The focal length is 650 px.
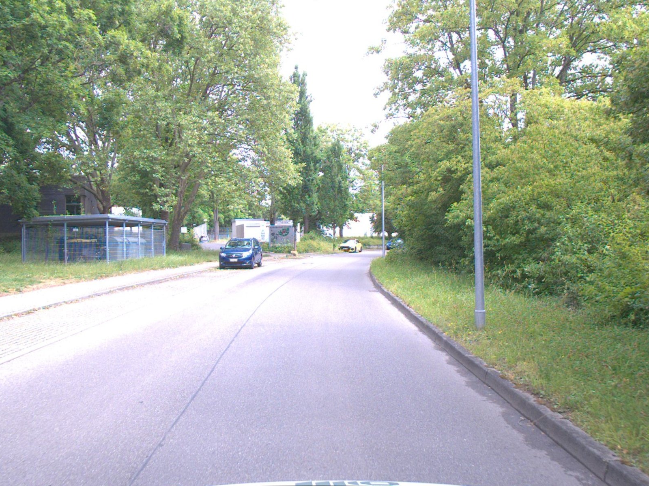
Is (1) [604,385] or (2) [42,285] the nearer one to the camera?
(1) [604,385]

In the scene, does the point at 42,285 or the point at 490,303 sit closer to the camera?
the point at 490,303

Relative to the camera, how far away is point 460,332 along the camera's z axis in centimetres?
990

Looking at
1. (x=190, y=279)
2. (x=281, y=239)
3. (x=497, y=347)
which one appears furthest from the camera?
(x=281, y=239)

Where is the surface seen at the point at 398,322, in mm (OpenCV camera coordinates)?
(1421, 1468, 12709)

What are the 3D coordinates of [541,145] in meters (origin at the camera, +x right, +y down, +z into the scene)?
(5.13, -2.21, 15.57)

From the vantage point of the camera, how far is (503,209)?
1493 centimetres

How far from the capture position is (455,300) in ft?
43.2

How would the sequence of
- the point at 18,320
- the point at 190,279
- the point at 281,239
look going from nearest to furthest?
the point at 18,320 → the point at 190,279 → the point at 281,239

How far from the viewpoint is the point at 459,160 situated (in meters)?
19.7

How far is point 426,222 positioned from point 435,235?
4.43 feet

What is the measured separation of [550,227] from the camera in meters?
14.1

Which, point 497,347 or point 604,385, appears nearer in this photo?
point 604,385

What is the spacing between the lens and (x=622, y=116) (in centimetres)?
1056

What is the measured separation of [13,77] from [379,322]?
12.9 metres

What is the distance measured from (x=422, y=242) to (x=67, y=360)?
2675 centimetres

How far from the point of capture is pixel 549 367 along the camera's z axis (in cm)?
688

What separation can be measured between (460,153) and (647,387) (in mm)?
14815

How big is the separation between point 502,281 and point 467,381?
9.09 m

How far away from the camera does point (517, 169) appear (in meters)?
15.5

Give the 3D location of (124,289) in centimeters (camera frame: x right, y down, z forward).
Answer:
(-602, 135, 1963)

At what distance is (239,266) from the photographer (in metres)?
32.9

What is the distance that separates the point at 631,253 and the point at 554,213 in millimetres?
2761
